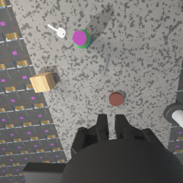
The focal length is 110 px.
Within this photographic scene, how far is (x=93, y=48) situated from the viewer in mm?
350

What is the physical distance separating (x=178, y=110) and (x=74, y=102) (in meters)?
0.403

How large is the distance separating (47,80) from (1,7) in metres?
1.172

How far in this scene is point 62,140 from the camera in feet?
1.685

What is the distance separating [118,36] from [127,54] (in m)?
0.064

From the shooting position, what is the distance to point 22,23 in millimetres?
330

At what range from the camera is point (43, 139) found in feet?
5.260

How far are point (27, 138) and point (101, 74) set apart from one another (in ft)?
5.703

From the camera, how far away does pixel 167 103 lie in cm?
41.5

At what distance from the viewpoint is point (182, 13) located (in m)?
0.302

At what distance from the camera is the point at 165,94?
0.401 meters

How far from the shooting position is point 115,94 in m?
0.388

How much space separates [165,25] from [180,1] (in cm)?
6.4

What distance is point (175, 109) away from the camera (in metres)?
0.401

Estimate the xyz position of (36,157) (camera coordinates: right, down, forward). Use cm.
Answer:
(-90.6, 108.7, 177.4)

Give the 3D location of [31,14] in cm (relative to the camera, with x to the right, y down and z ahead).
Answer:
(-17.9, -22.7, 32.1)

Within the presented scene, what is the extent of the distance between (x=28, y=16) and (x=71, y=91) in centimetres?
26.5

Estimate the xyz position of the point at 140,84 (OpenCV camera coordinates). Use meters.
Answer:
(0.179, -0.026, 0.390)
